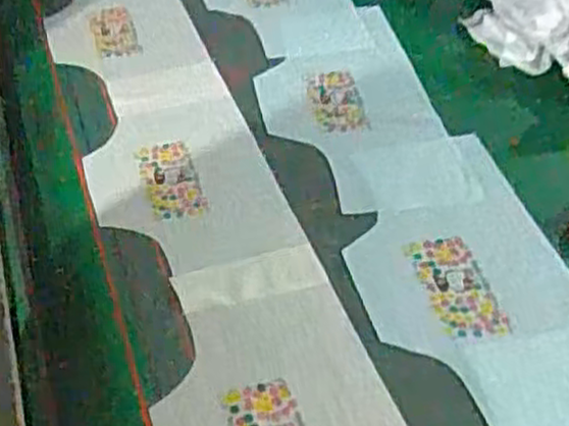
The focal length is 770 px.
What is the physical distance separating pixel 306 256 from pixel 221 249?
7.2 centimetres

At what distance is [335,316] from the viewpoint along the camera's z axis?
62.5 centimetres

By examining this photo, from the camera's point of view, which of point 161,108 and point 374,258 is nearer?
point 374,258

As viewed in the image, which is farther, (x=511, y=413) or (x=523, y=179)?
(x=523, y=179)

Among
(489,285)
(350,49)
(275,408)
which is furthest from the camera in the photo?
(350,49)

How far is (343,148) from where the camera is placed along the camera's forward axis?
2.575 feet

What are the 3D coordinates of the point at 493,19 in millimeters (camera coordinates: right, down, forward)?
(228, -218, 929)

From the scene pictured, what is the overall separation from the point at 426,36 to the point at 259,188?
346 millimetres

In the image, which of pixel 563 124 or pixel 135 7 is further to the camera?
pixel 135 7

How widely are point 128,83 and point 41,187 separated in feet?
0.56

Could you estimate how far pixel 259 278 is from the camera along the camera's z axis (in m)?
0.65

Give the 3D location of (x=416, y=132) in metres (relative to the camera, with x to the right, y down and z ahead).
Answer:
(0.127, -0.080, 0.808)

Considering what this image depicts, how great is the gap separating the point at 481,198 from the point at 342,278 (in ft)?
0.51

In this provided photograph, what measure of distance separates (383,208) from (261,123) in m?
0.16

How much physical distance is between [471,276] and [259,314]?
0.18 m

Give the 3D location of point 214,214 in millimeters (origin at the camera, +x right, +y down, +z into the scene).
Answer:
(-64, 1, 695)

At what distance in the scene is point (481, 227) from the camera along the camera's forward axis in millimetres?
697

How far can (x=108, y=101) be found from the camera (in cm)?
81.5

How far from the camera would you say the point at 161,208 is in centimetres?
69.8

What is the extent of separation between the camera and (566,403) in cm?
58.3

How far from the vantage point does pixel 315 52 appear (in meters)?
0.90

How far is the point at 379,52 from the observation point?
2.993 feet

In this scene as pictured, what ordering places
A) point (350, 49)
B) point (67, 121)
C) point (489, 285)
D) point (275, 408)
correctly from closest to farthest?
point (275, 408)
point (489, 285)
point (67, 121)
point (350, 49)
